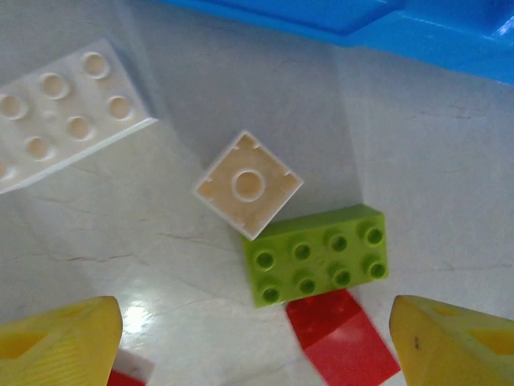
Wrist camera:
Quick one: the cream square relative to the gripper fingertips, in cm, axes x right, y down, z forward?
(-0.3, -3.9, 3.2)
